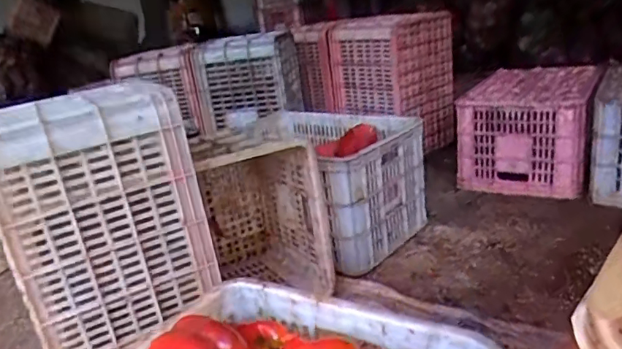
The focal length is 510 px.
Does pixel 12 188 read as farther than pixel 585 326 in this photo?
Yes

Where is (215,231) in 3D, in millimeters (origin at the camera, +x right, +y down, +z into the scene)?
(-230, 138, 1221)

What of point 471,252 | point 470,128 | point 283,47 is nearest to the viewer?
point 471,252

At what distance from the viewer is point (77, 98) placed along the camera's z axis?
0.892 meters

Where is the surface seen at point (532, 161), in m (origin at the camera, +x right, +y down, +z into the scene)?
(0.619, -0.036, 1.435)

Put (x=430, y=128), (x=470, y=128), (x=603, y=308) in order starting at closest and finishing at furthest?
(x=603, y=308)
(x=470, y=128)
(x=430, y=128)

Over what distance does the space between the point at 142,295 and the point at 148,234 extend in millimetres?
105

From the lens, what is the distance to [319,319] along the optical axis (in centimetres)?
58.9

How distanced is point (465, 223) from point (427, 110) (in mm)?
593

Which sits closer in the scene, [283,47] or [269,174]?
[269,174]

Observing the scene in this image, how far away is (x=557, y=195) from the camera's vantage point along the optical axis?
1.398m

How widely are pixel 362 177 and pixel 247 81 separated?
0.679 metres

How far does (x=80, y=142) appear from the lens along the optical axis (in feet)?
2.415

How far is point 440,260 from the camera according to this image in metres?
1.209

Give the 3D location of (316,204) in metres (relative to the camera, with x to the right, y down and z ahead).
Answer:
(0.010, 0.059, 0.992)

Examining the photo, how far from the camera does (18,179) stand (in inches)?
27.74

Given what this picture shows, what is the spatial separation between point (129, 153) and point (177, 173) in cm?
8.1

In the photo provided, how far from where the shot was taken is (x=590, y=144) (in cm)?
134.0

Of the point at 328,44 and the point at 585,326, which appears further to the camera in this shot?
the point at 328,44

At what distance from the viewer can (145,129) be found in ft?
2.539

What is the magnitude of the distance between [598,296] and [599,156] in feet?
3.927

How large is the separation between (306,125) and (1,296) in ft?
3.128

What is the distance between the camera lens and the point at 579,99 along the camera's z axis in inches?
52.93
